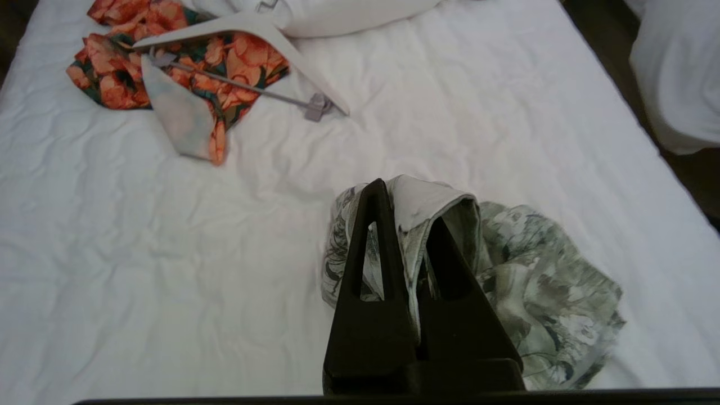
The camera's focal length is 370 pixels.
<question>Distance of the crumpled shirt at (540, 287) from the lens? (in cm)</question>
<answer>40.4</answer>
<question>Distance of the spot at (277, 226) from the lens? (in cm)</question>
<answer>55.6</answer>
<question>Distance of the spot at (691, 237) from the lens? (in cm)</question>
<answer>52.1</answer>
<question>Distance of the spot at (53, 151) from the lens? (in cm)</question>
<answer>62.8</answer>
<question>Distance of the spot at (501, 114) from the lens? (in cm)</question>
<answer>64.5</answer>
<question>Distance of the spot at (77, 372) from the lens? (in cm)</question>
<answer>45.6</answer>
